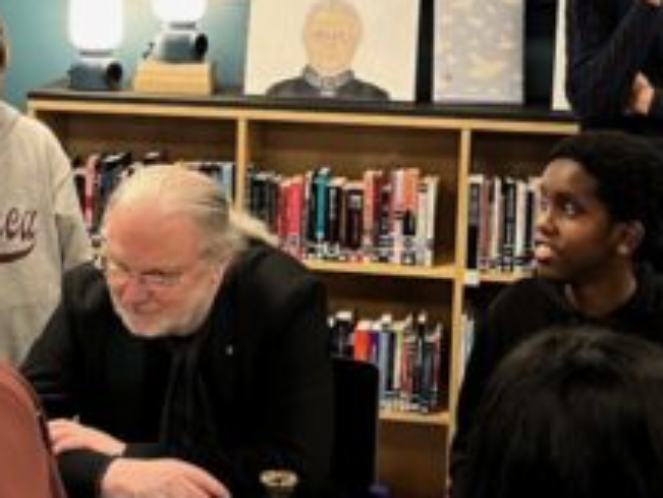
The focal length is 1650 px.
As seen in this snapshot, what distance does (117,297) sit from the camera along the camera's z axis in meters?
2.64

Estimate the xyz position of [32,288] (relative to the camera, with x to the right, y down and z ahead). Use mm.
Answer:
(-603, 81, 3280)

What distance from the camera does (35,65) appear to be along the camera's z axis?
4916 millimetres

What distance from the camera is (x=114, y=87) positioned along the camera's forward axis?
4.64 m

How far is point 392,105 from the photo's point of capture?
447 centimetres

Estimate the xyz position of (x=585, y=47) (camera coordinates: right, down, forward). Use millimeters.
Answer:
(565, -456, 3772)

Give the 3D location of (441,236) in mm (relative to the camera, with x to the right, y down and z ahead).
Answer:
(303, -37, 4689)

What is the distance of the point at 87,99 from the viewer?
4.54m

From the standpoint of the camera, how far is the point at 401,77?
181 inches

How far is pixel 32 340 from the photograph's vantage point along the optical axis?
329 cm

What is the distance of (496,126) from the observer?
4.39 m

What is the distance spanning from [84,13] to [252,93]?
0.54 metres

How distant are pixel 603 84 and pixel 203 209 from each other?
1.33m

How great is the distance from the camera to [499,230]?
4.50 metres

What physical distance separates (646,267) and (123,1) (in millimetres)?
2319

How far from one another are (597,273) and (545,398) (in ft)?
4.35
